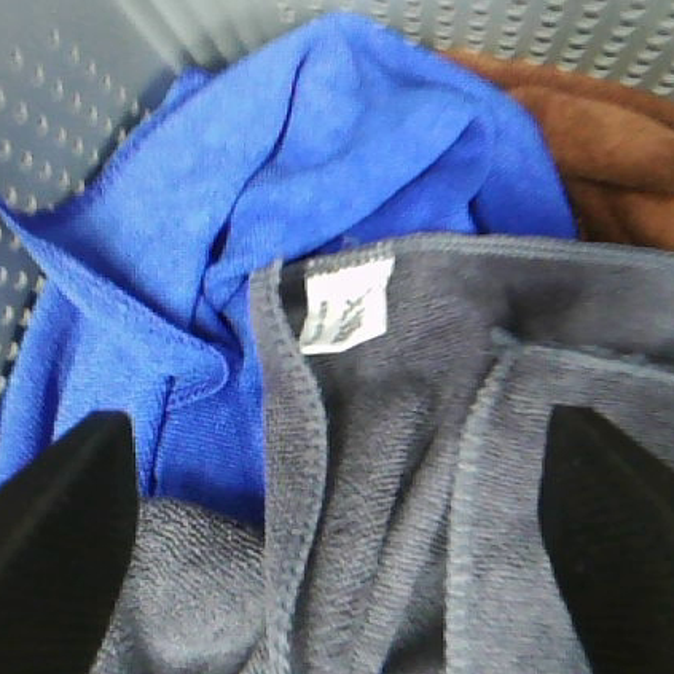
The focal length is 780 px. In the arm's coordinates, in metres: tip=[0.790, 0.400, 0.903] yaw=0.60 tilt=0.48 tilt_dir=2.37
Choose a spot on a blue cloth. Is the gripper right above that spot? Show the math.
Blue cloth: pixel (341, 137)
Spot straight below the gripper: (359, 416)
Offset right in the image ≈ -0.007 m
Offset up in the image ≈ 0.078 m
Image right, in the arm's axes = (cos(yaw), sin(yaw)) = (cos(0.60), sin(0.60)) = (0.825, 0.565)
Image up, in the arm's axes = (-sin(yaw), cos(yaw)) = (-0.565, 0.825)
Move = offset right * image right + offset up * image up = -0.007 * (0.825, 0.565) + 0.078 * (-0.565, 0.825) = (-0.050, 0.060) m
Target = tip + move = (0.790, 0.400) + (-0.050, 0.060) = (0.740, 0.460) m
Distance to move = sqrt((-0.050)^2 + 0.060^2) = 0.078 m
Lined up (within 0.02 m)? 0.078 >= 0.02, so no
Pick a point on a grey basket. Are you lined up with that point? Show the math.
Grey basket: pixel (26, 34)
Spot straight below the gripper: (359, 416)
Offset right in the image ≈ -0.079 m
Offset up in the image ≈ 0.089 m
Image right, in the arm's axes = (cos(yaw), sin(yaw)) = (cos(0.60), sin(0.60)) = (0.825, 0.565)
Image up, in the arm's axes = (-sin(yaw), cos(yaw)) = (-0.565, 0.825)
Move = offset right * image right + offset up * image up = -0.079 * (0.825, 0.565) + 0.089 * (-0.565, 0.825) = (-0.115, 0.029) m
Target = tip + move = (0.790, 0.400) + (-0.115, 0.029) = (0.675, 0.429) m
Distance to move = sqrt((-0.115)^2 + 0.029^2) = 0.119 m
Lined up (within 0.02 m)? 0.119 >= 0.02, so no
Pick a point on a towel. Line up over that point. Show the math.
Towel: pixel (663, 174)
Spot straight below the gripper: (359, 416)
Offset right in the image ≈ 0.090 m
Offset up in the image ≈ 0.072 m
Image right, in the arm's axes = (cos(yaw), sin(yaw)) = (cos(0.60), sin(0.60)) = (0.825, 0.565)
Image up, in the arm's axes = (-sin(yaw), cos(yaw)) = (-0.565, 0.825)
Move = offset right * image right + offset up * image up = 0.090 * (0.825, 0.565) + 0.072 * (-0.565, 0.825) = (0.034, 0.110) m
Target = tip + move = (0.790, 0.400) + (0.034, 0.110) = (0.824, 0.510) m
Distance to move = sqrt(0.034^2 + 0.110^2) = 0.115 m
Already lined up (within 0.02 m)? 0.115 >= 0.02, so no
